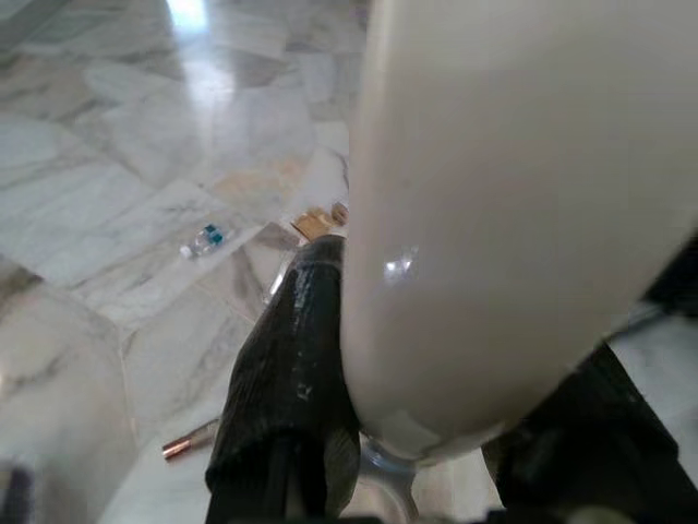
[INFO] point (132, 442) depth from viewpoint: 30.1 inches.
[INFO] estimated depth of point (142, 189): 45.5 inches.
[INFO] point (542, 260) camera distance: 2.4 inches.
